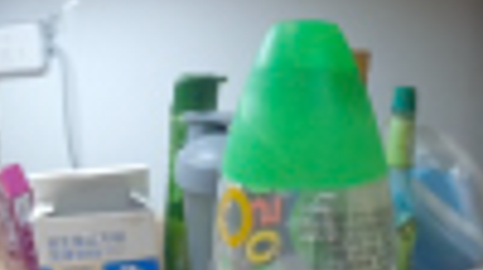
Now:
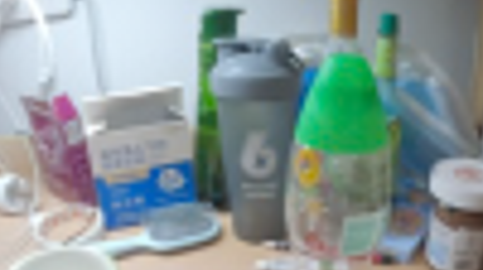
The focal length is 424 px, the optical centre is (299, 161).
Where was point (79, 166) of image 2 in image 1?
[29, 250]
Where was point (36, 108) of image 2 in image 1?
out of view
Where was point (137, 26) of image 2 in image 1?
[114, 92]
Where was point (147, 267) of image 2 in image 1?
out of view
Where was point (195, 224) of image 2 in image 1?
out of view
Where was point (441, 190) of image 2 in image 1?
out of view
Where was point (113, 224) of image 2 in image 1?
out of view
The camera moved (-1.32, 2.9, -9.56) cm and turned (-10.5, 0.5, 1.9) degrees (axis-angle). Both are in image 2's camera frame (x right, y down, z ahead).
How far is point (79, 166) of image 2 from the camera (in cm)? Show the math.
Match in image 1: (29, 250)
Lens distortion: too large to triangulate
Estimated depth: about 49.6 cm
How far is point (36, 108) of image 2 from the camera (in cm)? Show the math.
Match in image 1: out of view, so can't triangulate
Estimated depth: about 46.3 cm
